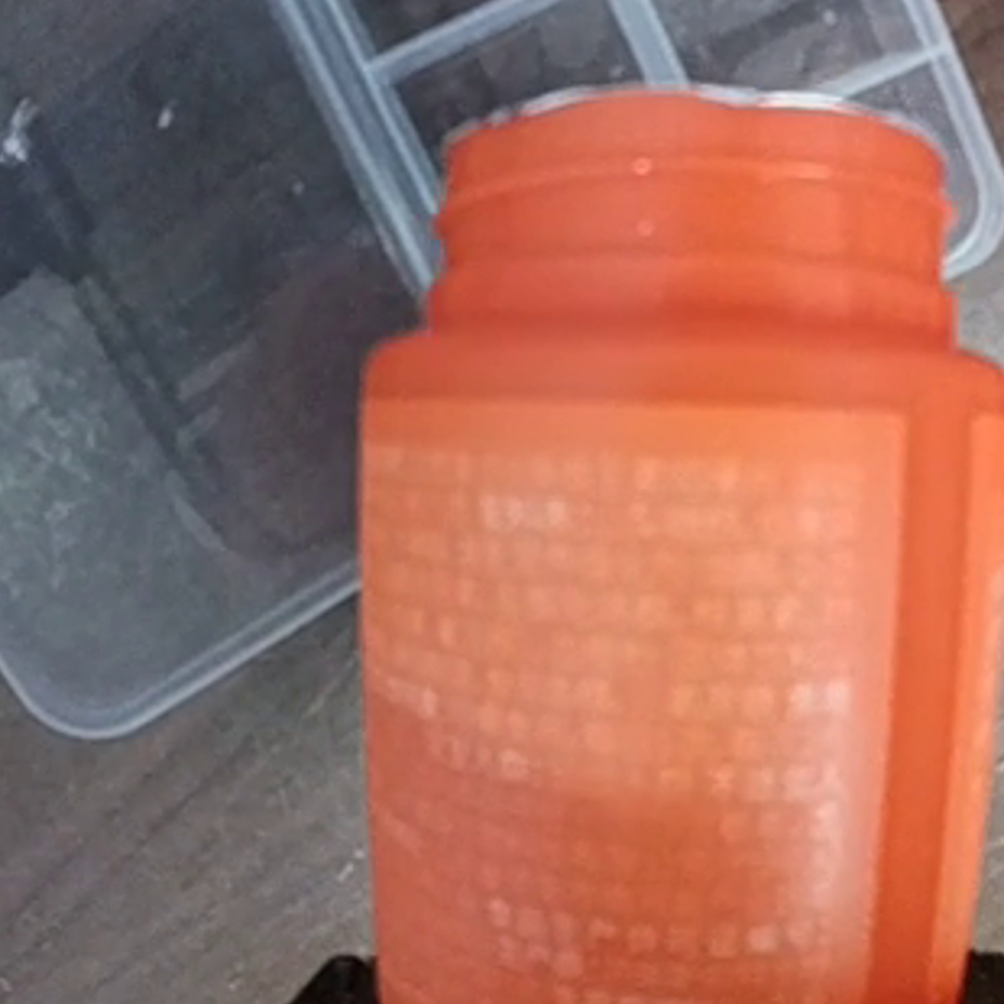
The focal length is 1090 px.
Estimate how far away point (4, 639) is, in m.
0.141
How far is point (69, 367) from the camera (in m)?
0.133
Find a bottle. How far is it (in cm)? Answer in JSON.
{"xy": [691, 451], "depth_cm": 6.4}
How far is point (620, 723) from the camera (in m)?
0.065
